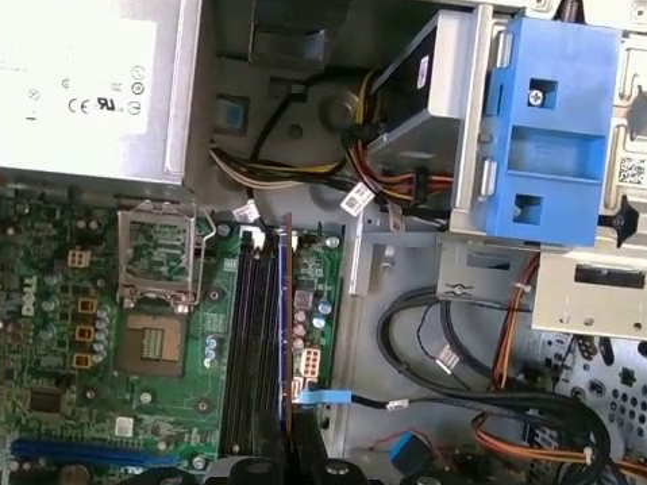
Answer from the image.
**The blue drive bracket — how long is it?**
approximately 8.2 centimetres

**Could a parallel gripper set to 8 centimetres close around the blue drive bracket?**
yep

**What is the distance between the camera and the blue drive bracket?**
approximately 19.9 centimetres

